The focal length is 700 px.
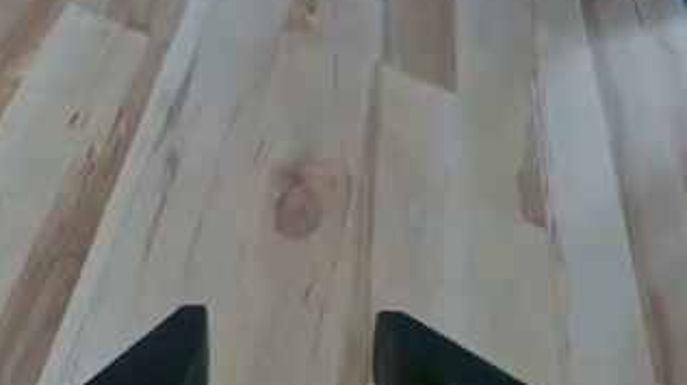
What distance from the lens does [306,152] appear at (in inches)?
11.04

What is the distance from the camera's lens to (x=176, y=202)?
23.9 cm

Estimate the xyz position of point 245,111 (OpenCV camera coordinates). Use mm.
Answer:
(-39, -32, 279)

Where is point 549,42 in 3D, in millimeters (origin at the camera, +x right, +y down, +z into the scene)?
(112, -83, 414)

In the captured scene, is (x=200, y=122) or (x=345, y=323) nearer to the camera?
(x=345, y=323)

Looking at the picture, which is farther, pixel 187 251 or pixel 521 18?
pixel 521 18

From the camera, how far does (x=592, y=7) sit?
0.464 meters

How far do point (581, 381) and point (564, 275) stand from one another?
48 mm

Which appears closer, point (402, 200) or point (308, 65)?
point (402, 200)

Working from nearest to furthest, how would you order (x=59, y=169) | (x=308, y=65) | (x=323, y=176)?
(x=59, y=169) < (x=323, y=176) < (x=308, y=65)

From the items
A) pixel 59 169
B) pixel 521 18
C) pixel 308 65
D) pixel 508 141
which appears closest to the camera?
pixel 59 169

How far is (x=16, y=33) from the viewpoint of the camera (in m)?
0.251

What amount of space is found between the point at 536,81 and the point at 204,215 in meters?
0.215

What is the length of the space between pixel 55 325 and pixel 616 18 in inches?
15.77

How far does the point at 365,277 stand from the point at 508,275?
0.217 feet

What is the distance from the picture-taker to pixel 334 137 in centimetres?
29.3

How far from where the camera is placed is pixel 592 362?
0.281 metres

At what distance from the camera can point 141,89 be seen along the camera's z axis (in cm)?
26.2

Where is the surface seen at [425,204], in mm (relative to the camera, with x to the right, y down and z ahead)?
(32, 5, 293)

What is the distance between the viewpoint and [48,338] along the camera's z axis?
7.50 inches

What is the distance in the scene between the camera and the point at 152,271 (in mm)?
218

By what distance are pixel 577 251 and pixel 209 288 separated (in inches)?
6.68

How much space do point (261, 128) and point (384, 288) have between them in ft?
0.259
